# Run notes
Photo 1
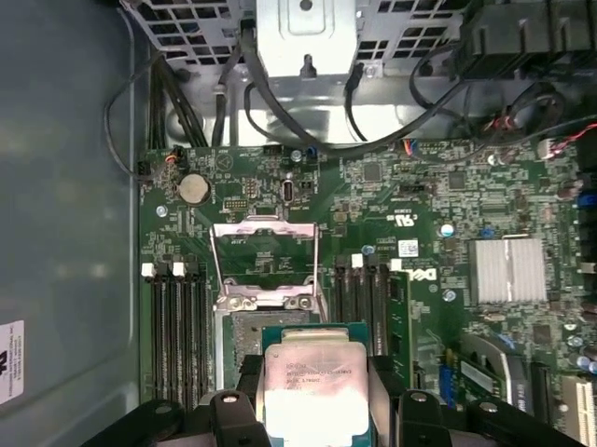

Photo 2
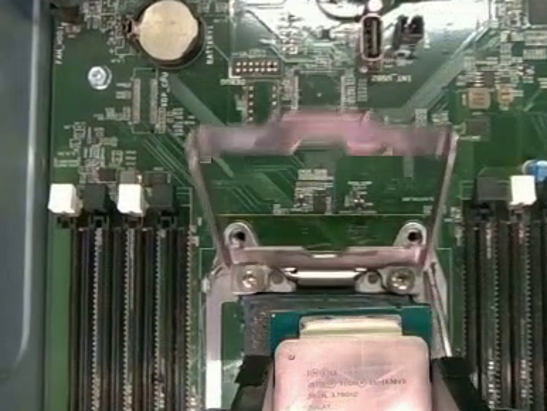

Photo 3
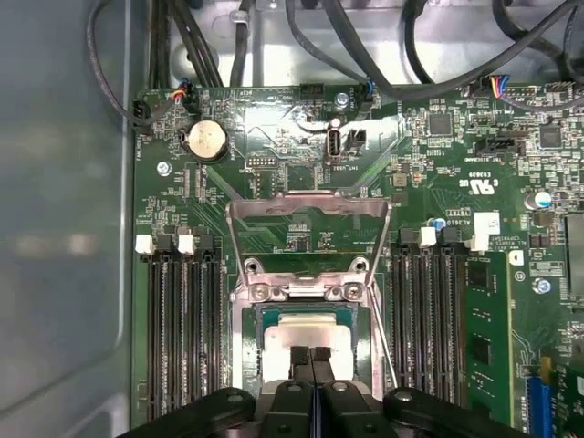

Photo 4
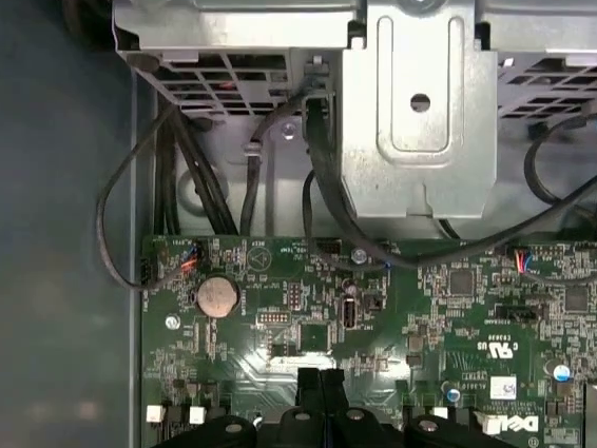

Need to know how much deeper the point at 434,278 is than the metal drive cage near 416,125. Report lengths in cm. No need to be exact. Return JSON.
{"value_cm": 8}
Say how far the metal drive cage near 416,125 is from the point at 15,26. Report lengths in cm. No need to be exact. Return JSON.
{"value_cm": 12}
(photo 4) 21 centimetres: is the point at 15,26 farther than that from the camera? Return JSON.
{"value": false}
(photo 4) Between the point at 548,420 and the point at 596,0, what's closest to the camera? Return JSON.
{"value": "point at 596,0"}
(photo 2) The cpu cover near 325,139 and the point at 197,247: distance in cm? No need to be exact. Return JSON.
{"value_cm": 5}
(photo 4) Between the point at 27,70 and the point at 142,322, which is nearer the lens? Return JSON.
{"value": "point at 27,70"}
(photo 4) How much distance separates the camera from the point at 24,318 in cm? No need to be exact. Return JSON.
{"value_cm": 13}
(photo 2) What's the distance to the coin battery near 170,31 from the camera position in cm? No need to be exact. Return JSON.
{"value_cm": 18}
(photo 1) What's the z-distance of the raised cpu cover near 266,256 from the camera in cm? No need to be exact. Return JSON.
{"value_cm": 25}
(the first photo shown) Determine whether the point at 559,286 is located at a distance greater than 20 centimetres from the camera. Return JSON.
{"value": true}
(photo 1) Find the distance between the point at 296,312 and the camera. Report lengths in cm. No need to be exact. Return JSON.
{"value_cm": 24}
